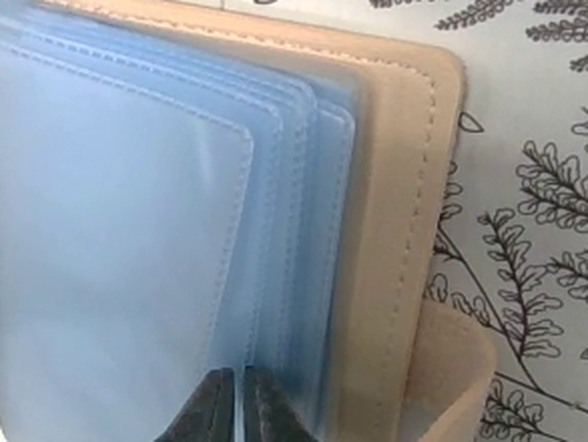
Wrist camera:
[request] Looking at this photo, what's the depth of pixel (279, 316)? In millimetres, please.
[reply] 137 millimetres
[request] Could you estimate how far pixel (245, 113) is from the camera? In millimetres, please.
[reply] 124 millimetres
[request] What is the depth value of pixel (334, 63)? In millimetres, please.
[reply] 120 millimetres
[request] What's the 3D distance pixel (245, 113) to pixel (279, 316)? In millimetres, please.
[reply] 36 millimetres
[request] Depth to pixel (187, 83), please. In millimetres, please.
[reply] 126 millimetres
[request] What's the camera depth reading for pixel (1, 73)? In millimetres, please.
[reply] 142 millimetres
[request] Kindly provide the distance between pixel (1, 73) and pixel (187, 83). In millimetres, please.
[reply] 40 millimetres
